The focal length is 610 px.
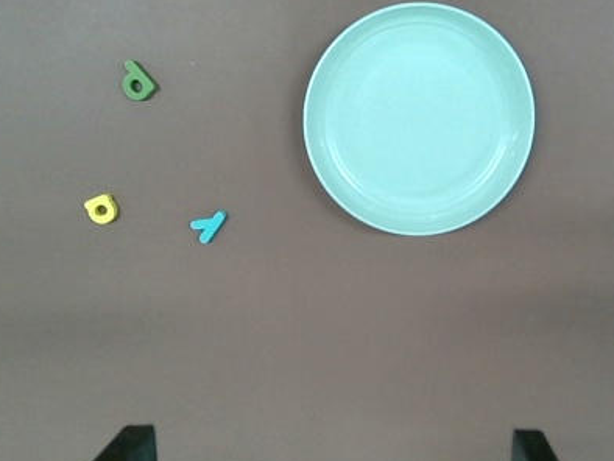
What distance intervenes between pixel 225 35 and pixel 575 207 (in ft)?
1.156

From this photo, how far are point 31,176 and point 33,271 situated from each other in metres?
0.093

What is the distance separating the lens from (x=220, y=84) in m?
0.546

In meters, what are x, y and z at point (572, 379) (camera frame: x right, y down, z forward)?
(0.264, 0.149, 0.574)

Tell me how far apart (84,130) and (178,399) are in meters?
0.277

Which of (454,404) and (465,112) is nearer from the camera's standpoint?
(465,112)

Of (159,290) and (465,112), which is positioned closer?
(465,112)

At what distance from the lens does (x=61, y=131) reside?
57.3 centimetres

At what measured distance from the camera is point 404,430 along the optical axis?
60.8 cm

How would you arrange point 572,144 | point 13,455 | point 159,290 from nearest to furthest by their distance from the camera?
point 572,144
point 159,290
point 13,455

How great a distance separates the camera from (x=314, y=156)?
523 mm

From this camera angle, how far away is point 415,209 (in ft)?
1.775

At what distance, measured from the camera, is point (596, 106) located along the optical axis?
51.0cm

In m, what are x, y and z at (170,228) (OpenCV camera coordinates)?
(-0.126, -0.002, 0.583)

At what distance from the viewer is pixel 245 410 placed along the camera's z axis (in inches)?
24.47

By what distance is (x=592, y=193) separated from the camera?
1.734 feet

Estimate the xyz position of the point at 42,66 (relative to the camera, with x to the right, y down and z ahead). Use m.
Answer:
(-0.232, -0.146, 0.560)

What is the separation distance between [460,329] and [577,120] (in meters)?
0.224

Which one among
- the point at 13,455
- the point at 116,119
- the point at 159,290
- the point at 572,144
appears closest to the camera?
the point at 572,144

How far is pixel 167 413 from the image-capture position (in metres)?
0.632

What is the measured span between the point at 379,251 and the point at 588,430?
28.6 centimetres

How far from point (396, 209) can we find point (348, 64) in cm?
13.5

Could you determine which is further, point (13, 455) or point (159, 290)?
point (13, 455)
